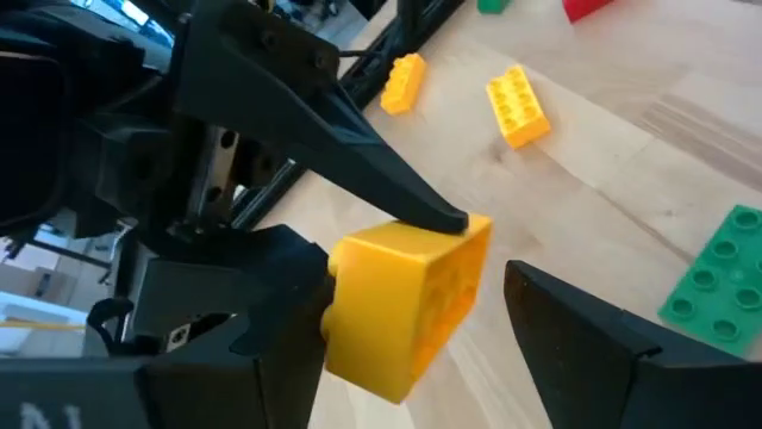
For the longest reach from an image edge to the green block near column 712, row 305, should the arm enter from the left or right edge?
Left.
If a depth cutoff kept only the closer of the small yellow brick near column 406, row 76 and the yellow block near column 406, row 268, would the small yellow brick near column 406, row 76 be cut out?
Yes.
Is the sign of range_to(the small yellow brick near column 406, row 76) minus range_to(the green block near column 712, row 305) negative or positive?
Positive.
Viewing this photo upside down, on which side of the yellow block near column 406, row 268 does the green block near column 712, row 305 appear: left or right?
Left.
